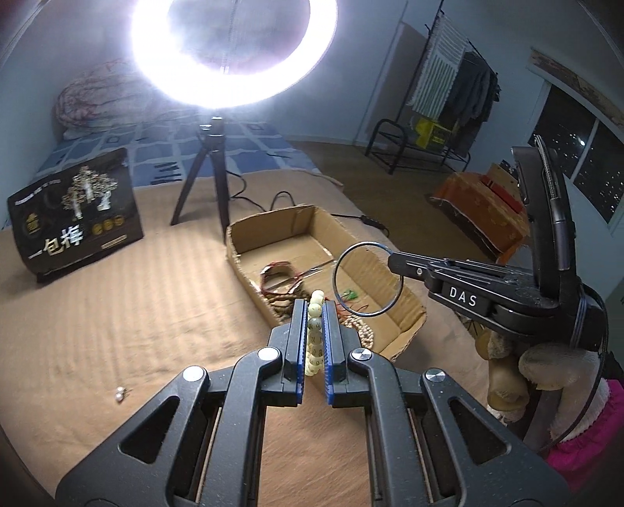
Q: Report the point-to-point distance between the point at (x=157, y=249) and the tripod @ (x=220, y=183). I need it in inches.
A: 5.8 inches.
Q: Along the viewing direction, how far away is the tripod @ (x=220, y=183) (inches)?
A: 13.3 inches.
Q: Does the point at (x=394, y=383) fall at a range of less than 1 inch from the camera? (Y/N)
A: N.
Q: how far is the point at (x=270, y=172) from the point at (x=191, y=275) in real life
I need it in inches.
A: 14.2 inches.
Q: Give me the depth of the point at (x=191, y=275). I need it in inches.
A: 12.4 inches.
